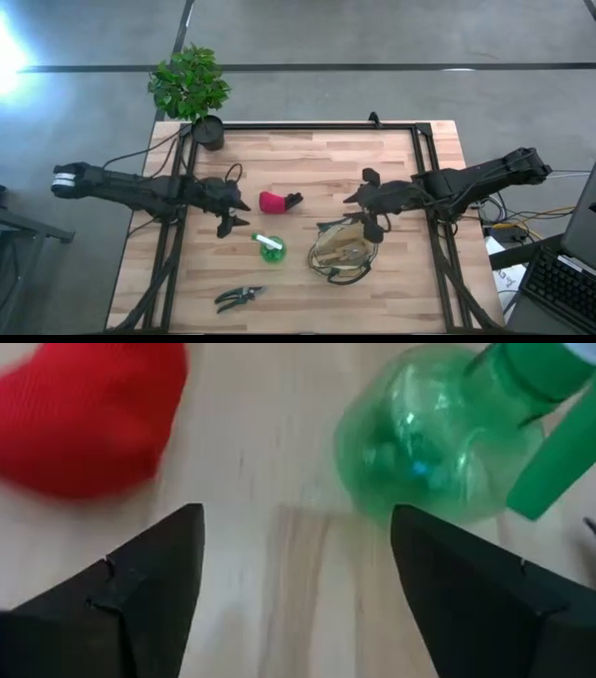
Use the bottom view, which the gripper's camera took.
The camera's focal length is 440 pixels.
How far away from the fingertips is the spray bottle located at (440, 434)? Roughly is fine. Spell it out. Answer: Four inches
